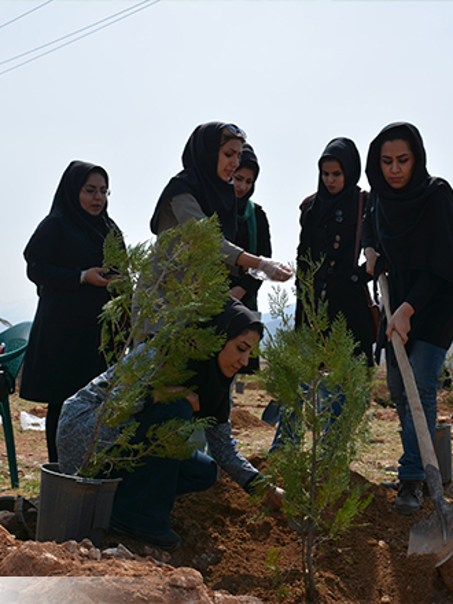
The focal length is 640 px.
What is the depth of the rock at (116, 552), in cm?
229.1
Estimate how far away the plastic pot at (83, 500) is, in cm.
233.0
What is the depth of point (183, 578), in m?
1.928
